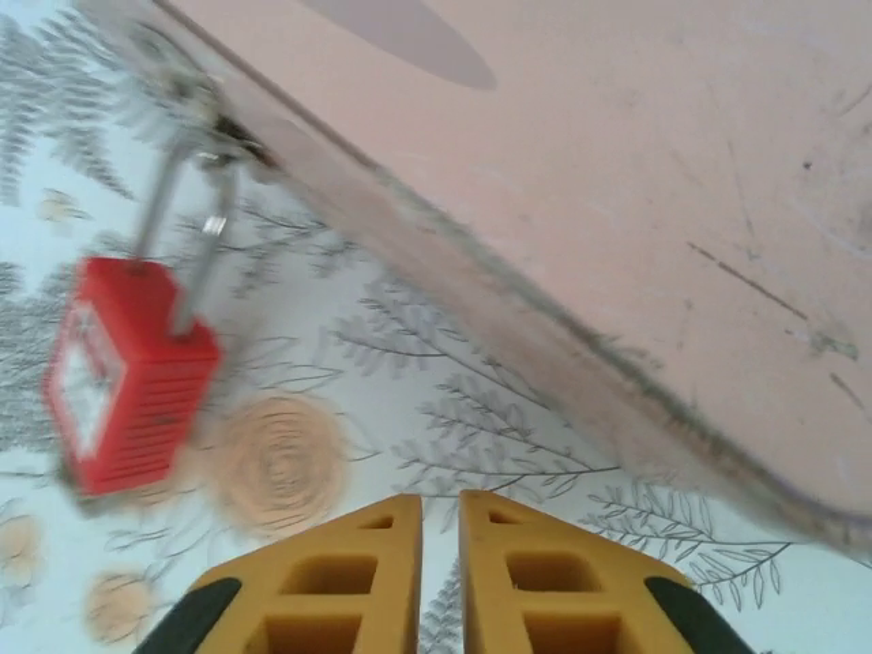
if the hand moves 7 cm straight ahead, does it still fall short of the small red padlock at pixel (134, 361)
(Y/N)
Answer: N
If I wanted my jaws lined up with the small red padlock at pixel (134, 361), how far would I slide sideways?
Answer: Just about 66 mm to the left.
